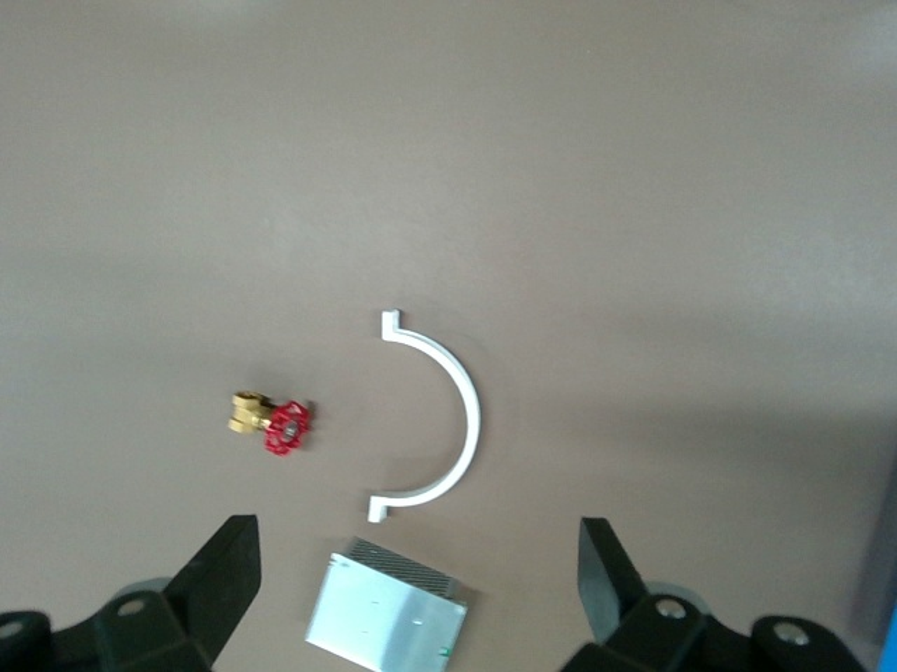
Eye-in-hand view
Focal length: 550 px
The arm's lateral step to align the jaws with the silver metal box seen at (x=387, y=612) is 50 mm to the left.
The sideways and vertical offset from the gripper's axis to the white curved bracket seen at (x=394, y=335) is 42 mm to the left and 40 mm up.
The forward distance from the fingertips along the tool axis to the white curved bracket seen at (x=394, y=335) is 320 mm.
To be level with the silver metal box seen at (x=387, y=612), the gripper must still advance 314 mm.
